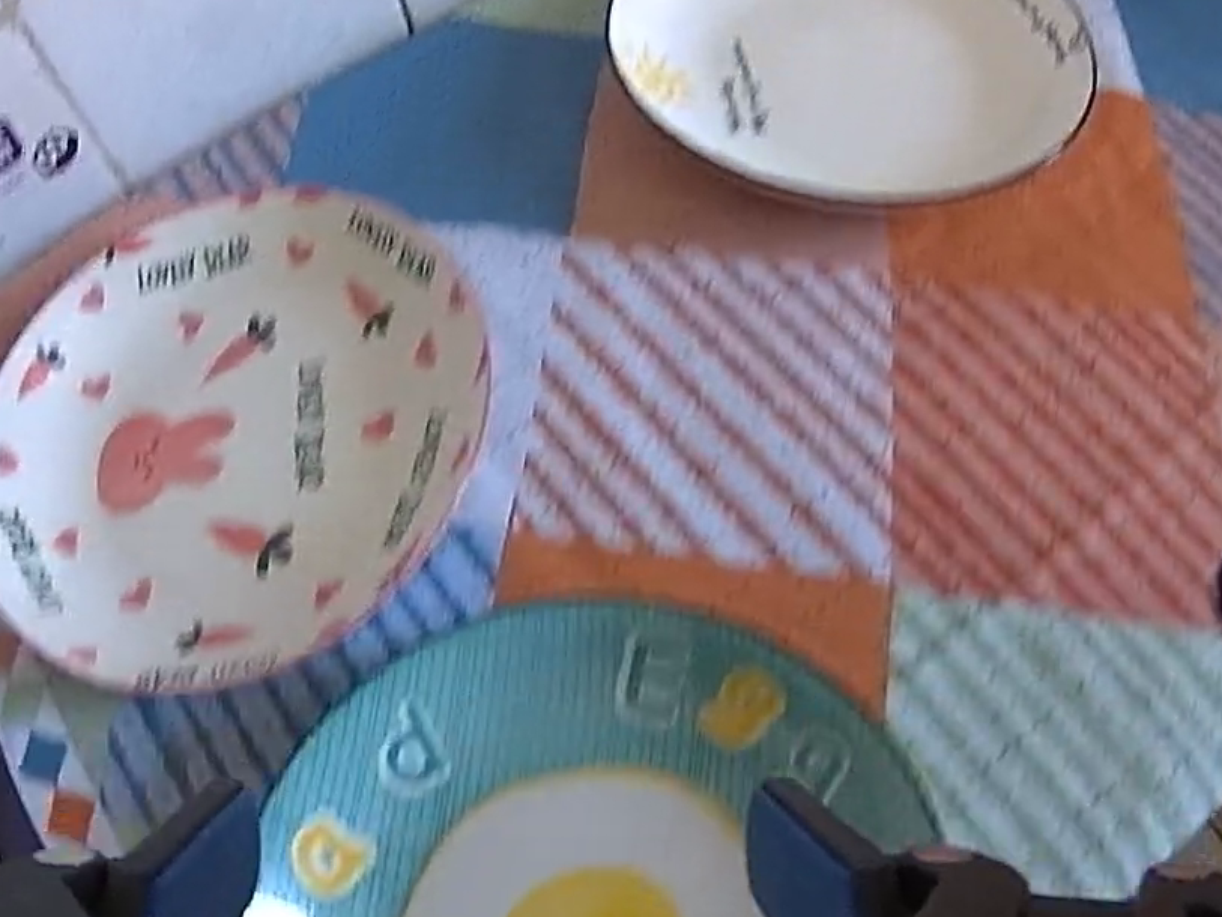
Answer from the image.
Operator: Suppose the lens faces south horizontally: is the bunny bowl near (229, 439) more to the west or east of the image centre?
Robot: East
Operator: If I push the white plate near (856, 48) from its left side, will it move toward the centre or away from the centre of the photo?
Robot: Away from the centre
Operator: If this image were displayed normally, would the bunny bowl near (229, 439) show up on the left or right half?
Robot: Left
